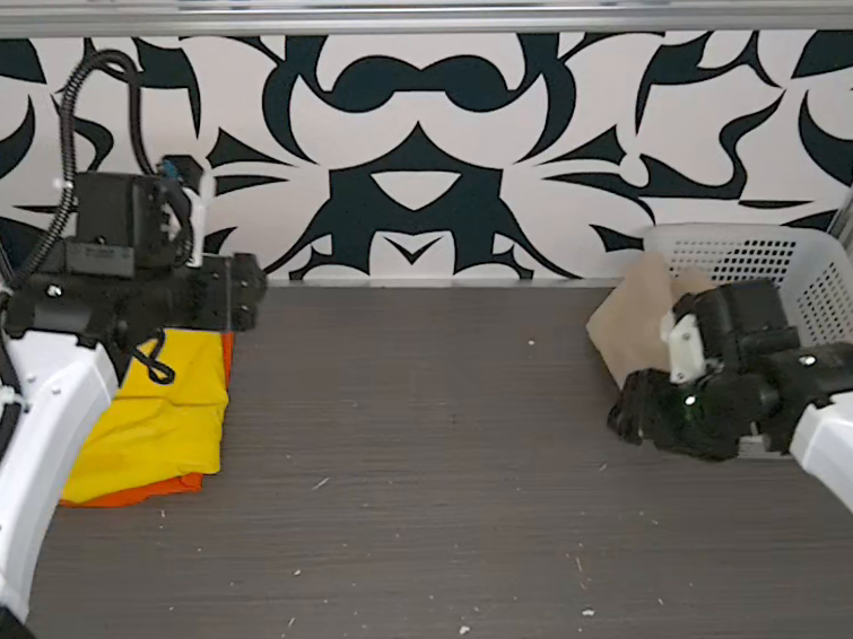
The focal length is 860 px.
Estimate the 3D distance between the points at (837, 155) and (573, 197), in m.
0.343
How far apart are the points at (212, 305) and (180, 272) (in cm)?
4.1
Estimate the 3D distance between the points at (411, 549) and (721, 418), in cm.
40.4
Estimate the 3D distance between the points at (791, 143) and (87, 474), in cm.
98.0
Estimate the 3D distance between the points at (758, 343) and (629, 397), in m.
0.148
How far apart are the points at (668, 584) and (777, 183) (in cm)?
58.4
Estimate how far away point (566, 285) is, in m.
1.282
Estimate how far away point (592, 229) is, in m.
1.231
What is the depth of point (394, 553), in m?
0.973
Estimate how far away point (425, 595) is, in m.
0.937
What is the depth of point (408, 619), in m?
0.923
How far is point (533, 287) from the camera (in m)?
1.275
